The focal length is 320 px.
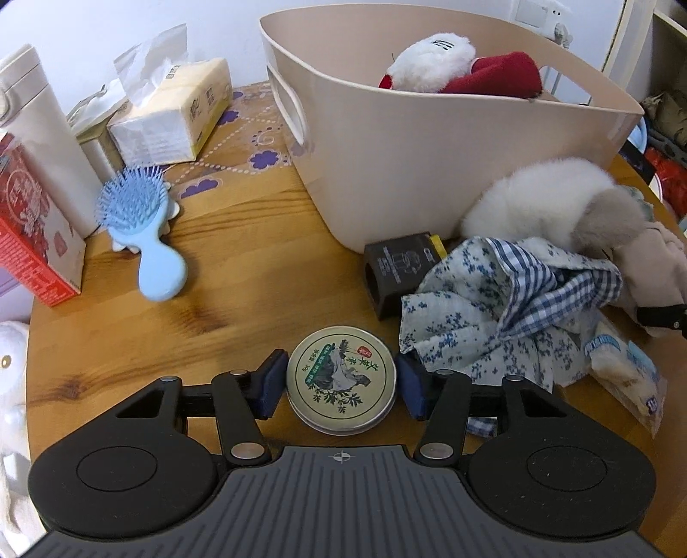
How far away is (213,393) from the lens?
0.282 feet

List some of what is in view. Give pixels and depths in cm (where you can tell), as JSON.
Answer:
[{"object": "wooden table", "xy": [241, 275], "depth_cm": 20.1}, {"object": "tissue pack", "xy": [172, 116], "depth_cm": 21.2}, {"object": "white fluffy toy", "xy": [550, 198], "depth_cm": 13.3}, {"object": "beige plastic basket", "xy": [430, 159], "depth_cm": 12.4}, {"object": "red carton", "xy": [30, 232]}, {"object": "white bottle", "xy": [39, 129]}]

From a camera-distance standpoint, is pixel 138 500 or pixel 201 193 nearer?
pixel 138 500

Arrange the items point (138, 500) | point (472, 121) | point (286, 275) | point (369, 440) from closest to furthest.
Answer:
point (138, 500)
point (472, 121)
point (369, 440)
point (286, 275)

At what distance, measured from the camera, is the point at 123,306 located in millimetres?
187

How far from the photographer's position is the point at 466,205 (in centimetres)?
16.3

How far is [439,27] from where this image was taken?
9.20 inches

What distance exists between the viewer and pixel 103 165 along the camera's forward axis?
8.76 inches

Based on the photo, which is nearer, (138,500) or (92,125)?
(138,500)

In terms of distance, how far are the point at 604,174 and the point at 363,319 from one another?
6.71 inches

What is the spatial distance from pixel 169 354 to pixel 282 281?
0.280 feet

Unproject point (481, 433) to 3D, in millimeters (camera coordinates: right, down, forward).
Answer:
(70, 76, 141)

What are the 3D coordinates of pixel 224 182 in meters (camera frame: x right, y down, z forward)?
(-0.099, -0.085, 0.246)

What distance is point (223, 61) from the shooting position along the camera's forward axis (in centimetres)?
26.3

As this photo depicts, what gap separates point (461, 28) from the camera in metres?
0.237

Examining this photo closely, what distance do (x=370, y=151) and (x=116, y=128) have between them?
0.251m

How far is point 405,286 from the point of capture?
6.17 inches

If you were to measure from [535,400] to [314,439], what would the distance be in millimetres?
110
